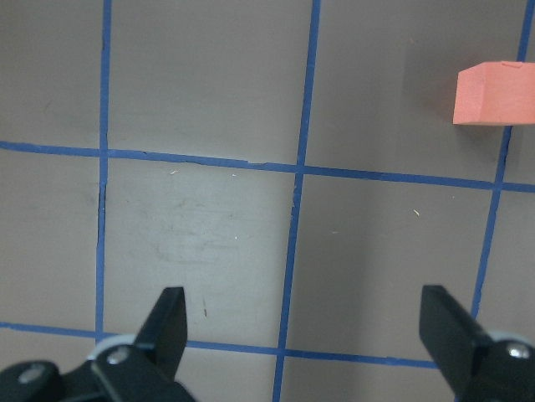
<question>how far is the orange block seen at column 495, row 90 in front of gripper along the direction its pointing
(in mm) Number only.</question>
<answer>270</answer>
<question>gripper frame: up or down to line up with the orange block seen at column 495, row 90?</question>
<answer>up</answer>
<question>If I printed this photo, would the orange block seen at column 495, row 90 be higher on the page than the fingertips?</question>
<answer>yes</answer>
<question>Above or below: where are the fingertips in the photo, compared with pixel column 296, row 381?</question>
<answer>above</answer>
